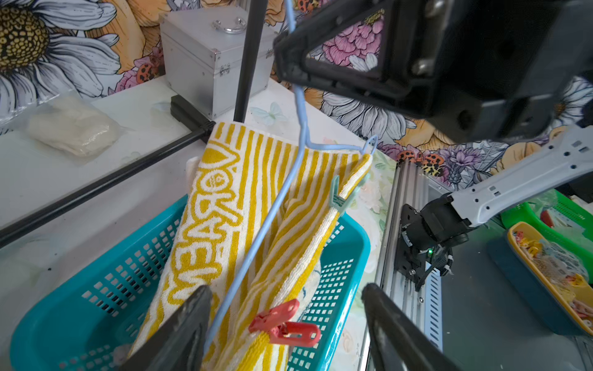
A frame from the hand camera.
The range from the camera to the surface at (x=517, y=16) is 3.0 inches.
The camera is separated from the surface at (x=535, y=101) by 3.2 inches.
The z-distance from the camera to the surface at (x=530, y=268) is 19.8 inches.
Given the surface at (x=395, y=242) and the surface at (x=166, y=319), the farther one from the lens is the surface at (x=395, y=242).
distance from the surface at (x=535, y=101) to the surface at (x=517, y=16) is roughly 1.2 inches
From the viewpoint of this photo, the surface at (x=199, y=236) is 9.8 inches away.
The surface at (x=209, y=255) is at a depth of 9.4 inches.
